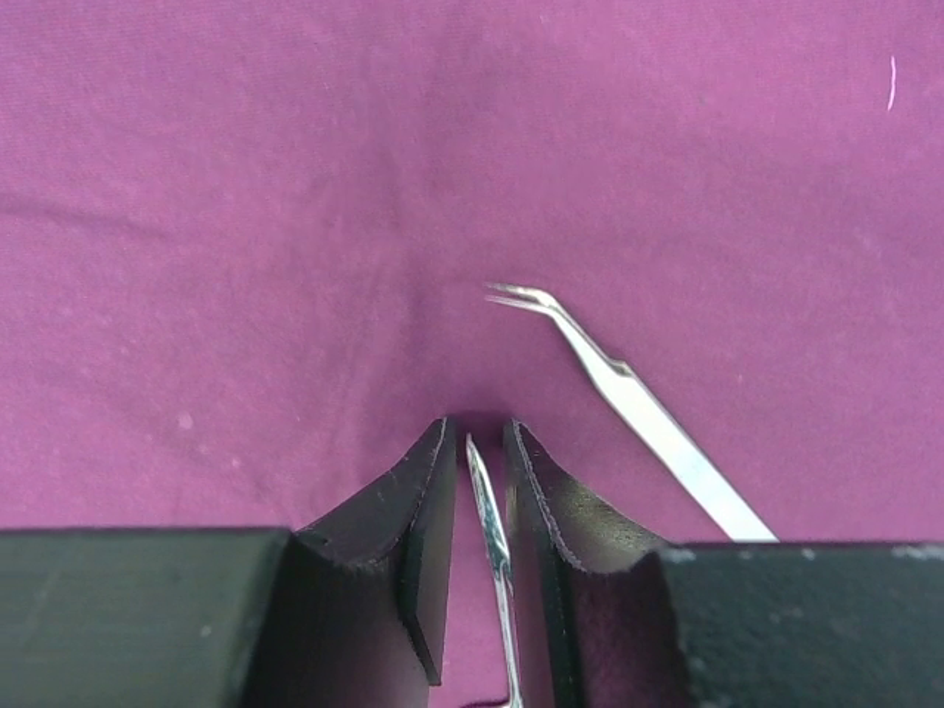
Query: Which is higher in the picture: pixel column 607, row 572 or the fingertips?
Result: The fingertips
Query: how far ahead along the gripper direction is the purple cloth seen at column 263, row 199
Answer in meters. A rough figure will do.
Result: Approx. 0.03 m
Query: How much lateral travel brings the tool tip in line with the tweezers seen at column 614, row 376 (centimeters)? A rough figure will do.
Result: 3 cm right
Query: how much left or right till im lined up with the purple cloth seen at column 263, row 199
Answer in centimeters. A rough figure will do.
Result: 5 cm left
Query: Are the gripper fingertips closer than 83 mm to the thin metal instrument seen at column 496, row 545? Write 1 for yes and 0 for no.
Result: 1
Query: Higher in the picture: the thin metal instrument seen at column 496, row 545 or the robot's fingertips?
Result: The robot's fingertips
